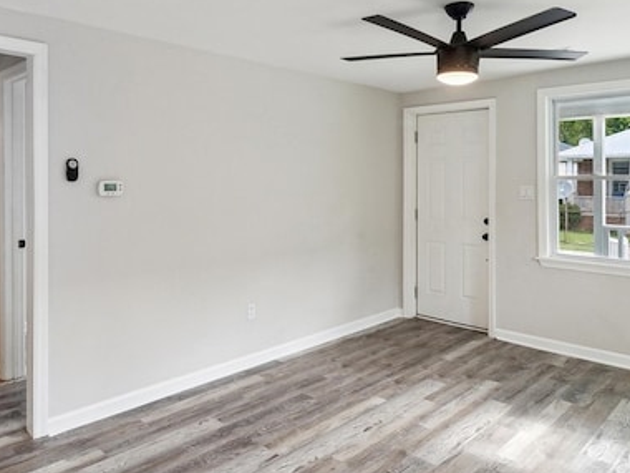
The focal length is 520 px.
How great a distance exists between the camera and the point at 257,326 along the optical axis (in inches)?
165

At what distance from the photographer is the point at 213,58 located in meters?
3.72

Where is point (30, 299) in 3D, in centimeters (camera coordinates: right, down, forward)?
(-166, 37, 294)

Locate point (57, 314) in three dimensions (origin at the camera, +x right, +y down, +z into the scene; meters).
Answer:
(-1.53, 0.46, 2.99)

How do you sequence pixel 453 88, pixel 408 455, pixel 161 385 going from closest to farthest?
pixel 408 455 < pixel 161 385 < pixel 453 88

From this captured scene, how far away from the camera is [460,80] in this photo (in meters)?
2.90

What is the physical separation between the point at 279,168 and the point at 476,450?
2.51 meters

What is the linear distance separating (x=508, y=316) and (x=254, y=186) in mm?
2632

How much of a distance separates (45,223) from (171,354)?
1261 mm

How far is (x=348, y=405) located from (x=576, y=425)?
1.36 meters

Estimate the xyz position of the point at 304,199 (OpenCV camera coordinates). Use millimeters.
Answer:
(-103, -322, 4530)

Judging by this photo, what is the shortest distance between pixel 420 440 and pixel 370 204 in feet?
8.79

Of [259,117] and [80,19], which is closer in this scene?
[80,19]

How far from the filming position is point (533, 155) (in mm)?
4622

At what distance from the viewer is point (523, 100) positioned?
4638 millimetres

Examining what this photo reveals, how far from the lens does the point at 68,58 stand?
9.69 ft

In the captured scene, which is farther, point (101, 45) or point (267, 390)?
point (267, 390)

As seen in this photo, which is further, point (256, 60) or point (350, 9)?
point (256, 60)

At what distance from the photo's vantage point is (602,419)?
3333 millimetres

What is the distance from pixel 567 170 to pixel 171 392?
12.2 ft

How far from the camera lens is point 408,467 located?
2729mm

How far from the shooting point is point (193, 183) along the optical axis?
3654 millimetres

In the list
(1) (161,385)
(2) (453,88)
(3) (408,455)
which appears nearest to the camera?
(3) (408,455)
